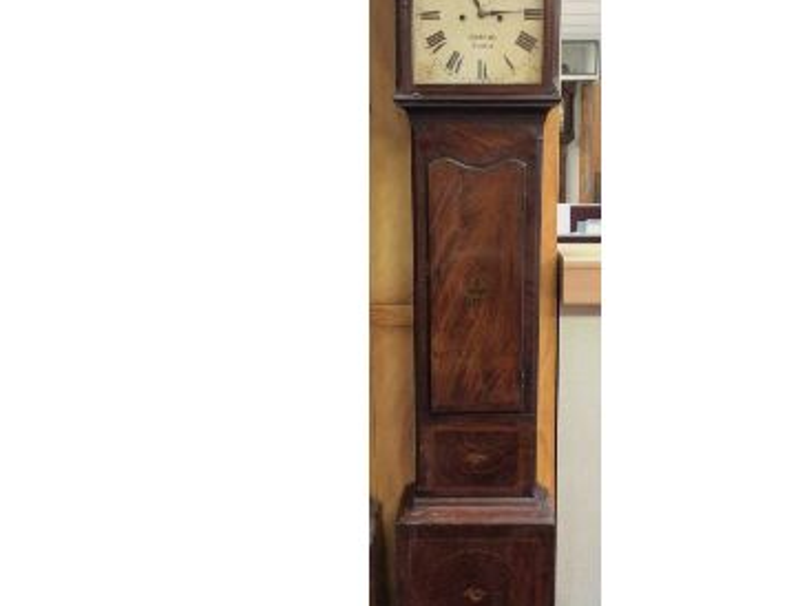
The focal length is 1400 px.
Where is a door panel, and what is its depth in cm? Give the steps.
Pixel: (476, 284)
Edges: (476, 410), (478, 166)
Size in pixels = √((478 − 476)² + (410 − 166)²) = 244 px
Real size ≈ 63.2 cm
Distance = focal length × real size / size in pixels = 1400 × 63.2 / 244 = 362.6 cm
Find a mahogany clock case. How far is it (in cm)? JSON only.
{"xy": [474, 326], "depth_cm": 365.7}
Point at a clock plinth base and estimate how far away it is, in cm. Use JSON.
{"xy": [474, 584], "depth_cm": 369.9}
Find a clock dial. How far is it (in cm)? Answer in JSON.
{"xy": [478, 14], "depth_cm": 360.6}
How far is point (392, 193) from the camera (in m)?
3.936
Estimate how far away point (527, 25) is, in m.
3.606
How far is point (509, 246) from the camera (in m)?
3.630
